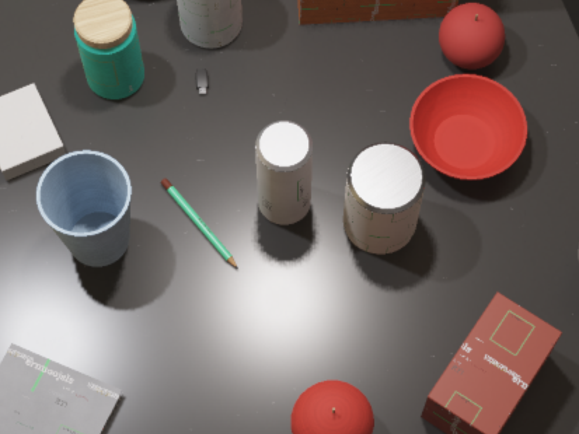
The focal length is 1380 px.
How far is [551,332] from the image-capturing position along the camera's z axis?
1265mm

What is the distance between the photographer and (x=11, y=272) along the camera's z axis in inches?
53.69

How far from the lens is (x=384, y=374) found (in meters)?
1.323

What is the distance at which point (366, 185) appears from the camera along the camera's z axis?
1280 millimetres

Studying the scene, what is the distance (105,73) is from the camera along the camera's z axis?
1.382m

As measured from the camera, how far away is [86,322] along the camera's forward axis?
4.407 feet

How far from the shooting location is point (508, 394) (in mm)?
1242

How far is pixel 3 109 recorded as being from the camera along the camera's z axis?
4.615 ft

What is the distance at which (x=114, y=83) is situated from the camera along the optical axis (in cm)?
140.1
